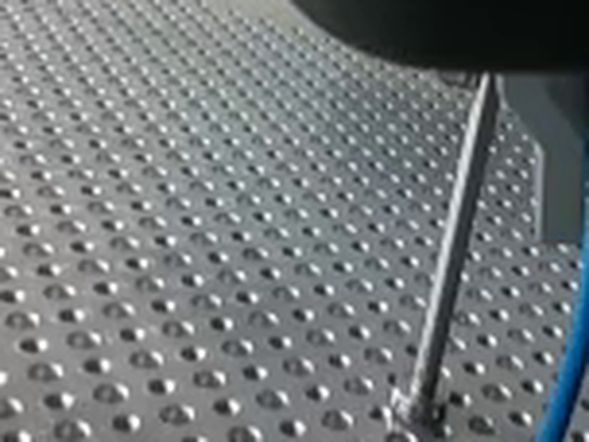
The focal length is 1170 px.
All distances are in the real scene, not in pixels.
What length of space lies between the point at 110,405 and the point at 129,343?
0.032m

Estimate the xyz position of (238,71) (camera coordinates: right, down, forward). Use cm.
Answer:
(-2.8, -7.7, 61.5)

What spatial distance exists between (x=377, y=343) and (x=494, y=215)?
13.0cm

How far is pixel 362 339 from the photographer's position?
0.400 meters

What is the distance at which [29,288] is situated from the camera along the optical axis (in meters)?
0.396

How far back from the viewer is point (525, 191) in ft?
1.734

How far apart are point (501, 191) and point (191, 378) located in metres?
0.213

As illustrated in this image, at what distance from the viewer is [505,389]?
1.246 ft

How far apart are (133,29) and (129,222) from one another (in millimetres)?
226

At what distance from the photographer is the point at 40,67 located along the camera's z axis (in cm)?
57.6

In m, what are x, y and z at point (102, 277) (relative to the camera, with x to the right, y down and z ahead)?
(-0.062, 0.018, 0.410)

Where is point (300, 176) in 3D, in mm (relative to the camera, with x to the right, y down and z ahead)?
(2, -19, 507)

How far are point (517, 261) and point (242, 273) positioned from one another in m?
0.113

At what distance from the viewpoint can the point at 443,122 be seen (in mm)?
597

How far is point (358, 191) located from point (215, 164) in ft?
0.198

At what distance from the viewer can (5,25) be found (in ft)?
2.031

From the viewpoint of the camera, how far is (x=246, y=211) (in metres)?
0.470

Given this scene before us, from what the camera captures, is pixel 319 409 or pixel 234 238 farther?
pixel 234 238

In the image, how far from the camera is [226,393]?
357 millimetres
